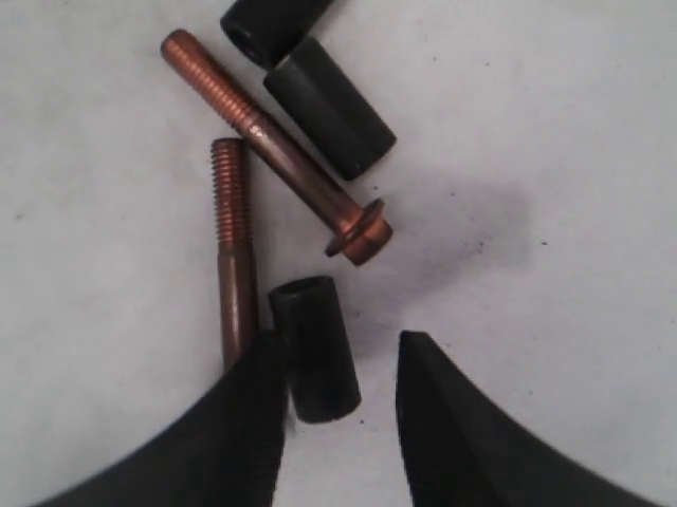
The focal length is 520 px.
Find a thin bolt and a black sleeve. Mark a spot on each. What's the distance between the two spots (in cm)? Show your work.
Thin bolt: at (231, 243), depth ≈ 12.9 cm
Black sleeve: at (315, 362), depth ≈ 12.3 cm
Offset across the image ≈ 3.5 cm
Depth offset = 12.9 − 12.3 = 0.6 cm
Total distance = √(offset across the image² + depth offset²) = √(3.5² + 0.6²) = 3.6 cm
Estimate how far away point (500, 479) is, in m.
0.064
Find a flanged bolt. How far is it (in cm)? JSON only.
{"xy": [270, 138], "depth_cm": 12.9}
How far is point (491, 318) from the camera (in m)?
0.151
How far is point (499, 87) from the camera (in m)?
0.158
